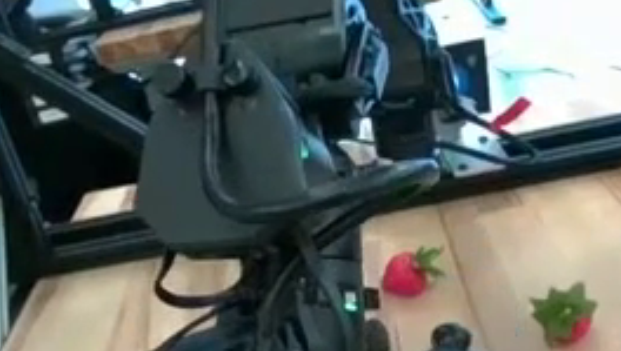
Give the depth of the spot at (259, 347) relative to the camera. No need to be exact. 11 in
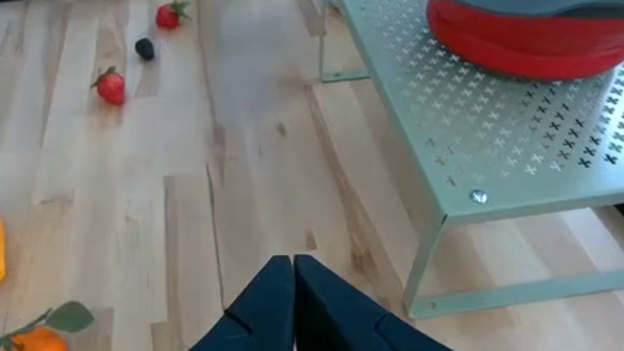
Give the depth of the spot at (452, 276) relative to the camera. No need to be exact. 15 in
